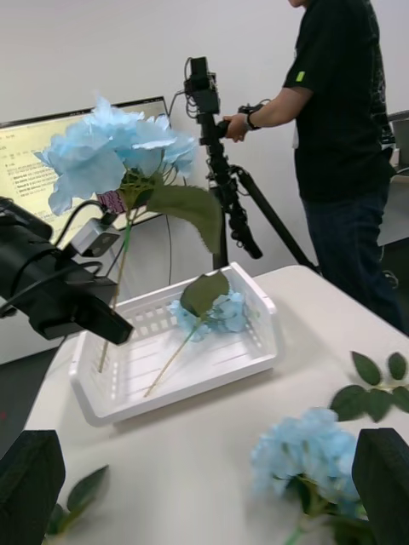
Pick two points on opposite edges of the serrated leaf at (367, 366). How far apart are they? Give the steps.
True size ≈ 3.1 cm
Edges: (359, 374), (373, 361)
Size in the image = √((373 - 359)² + (374 - 361)²) = 19 px
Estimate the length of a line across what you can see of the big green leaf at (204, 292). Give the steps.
True size ≈ 5.7 cm
Edges: (194, 281), (213, 302)
Size in the image = √((213 - 194)² + (302 - 281)²) = 28 px
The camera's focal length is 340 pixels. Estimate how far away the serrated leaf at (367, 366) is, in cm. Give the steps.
Depth = focal length · true size / size in the image = 340 · 3.1 / 19 = 55.5 cm
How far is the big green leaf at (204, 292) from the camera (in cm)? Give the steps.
Depth = focal length · true size / size in the image = 340 · 5.7 / 28 = 69.2 cm
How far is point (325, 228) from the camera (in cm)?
117.7
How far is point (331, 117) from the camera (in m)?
1.003
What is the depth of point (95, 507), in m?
0.451
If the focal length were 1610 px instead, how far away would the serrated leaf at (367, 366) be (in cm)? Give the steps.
Depth = focal length · true size / size in the image = 1610 · 3.1 / 19 = 262.7 cm
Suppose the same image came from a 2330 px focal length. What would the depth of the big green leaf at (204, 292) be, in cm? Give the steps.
Depth = focal length · true size / size in the image = 2330 · 5.7 / 28 = 474.3 cm
